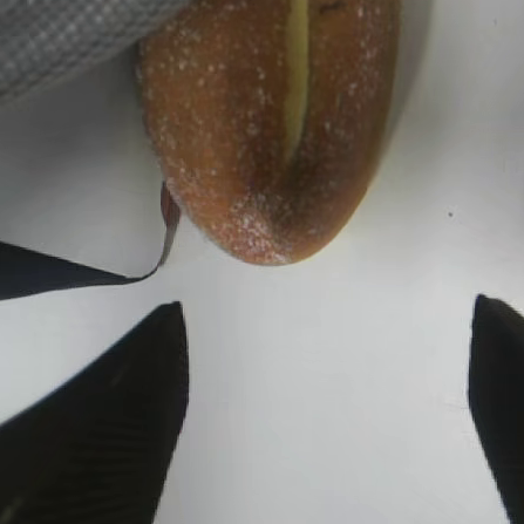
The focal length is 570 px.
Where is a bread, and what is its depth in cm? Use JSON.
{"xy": [272, 102], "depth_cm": 13.1}
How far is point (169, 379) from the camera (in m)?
0.106
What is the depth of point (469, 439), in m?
0.188
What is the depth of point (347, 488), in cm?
21.2
